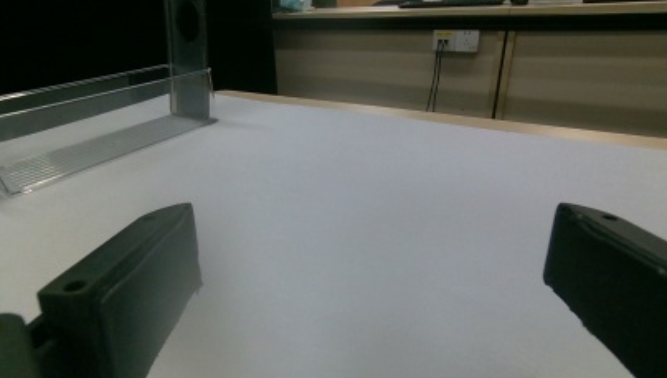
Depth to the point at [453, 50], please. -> 56.5 in.
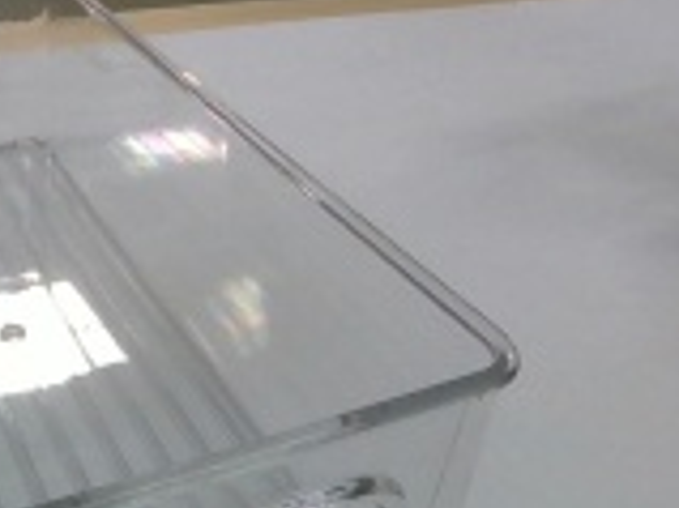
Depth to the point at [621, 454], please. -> 10.0 in.
